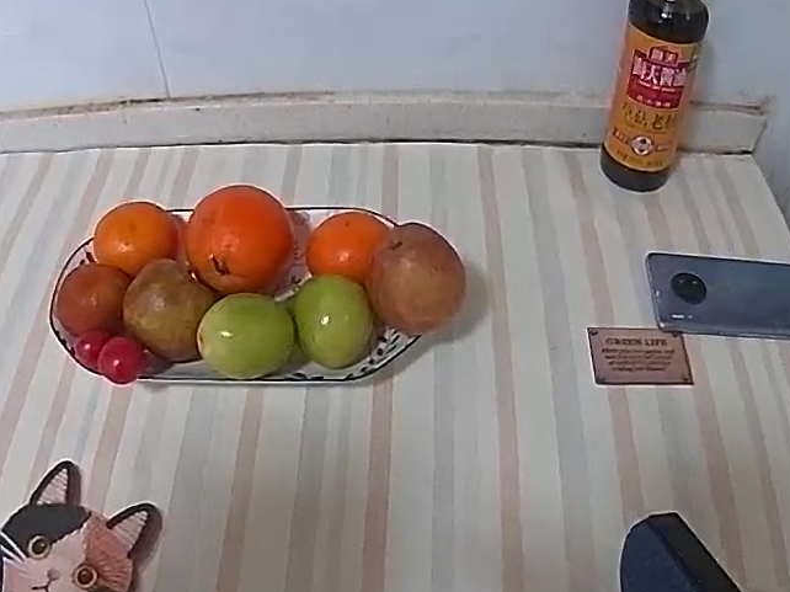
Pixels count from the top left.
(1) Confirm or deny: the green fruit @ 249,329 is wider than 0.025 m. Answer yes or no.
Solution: Yes
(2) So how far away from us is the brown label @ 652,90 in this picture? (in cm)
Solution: Around 52.6 cm
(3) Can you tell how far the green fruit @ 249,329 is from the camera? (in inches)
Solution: Around 18.2 in
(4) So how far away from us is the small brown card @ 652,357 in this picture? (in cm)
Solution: Around 49.8 cm
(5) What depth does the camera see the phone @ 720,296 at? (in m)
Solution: Around 0.519 m
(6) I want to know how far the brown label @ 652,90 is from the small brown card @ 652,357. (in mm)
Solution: Around 204 mm
